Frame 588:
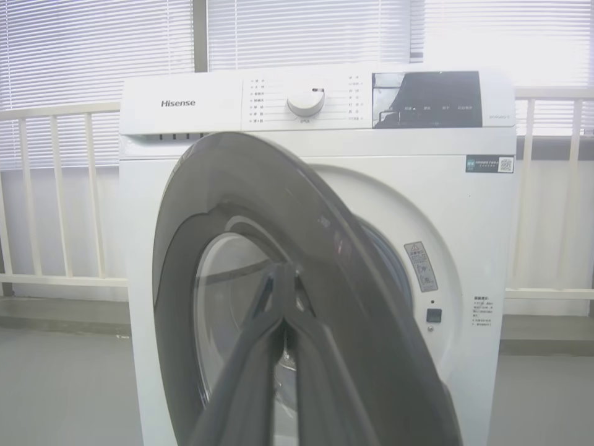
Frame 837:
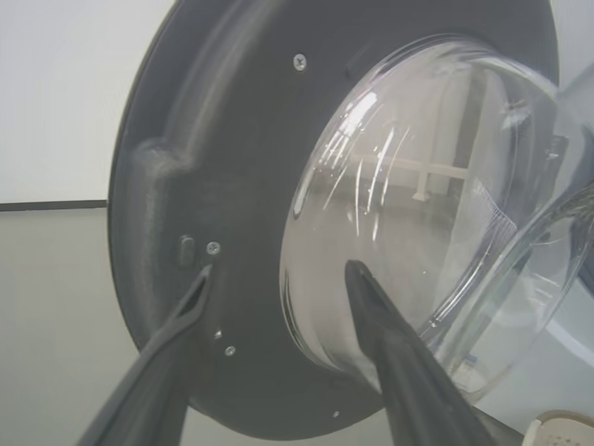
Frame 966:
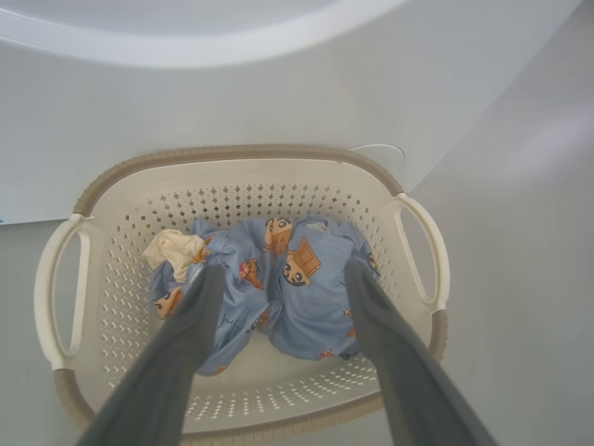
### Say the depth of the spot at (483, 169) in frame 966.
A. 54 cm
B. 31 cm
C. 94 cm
A. 54 cm

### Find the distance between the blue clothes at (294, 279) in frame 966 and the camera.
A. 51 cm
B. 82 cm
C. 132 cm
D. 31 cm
D. 31 cm

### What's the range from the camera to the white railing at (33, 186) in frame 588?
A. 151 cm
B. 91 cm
A. 151 cm

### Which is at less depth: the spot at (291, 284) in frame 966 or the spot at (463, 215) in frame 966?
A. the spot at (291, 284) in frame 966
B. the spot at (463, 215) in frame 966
A. the spot at (291, 284) in frame 966

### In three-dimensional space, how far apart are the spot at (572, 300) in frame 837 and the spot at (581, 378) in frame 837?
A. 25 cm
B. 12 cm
B. 12 cm

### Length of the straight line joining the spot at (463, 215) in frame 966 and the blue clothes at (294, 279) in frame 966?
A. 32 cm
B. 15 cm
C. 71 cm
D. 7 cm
A. 32 cm

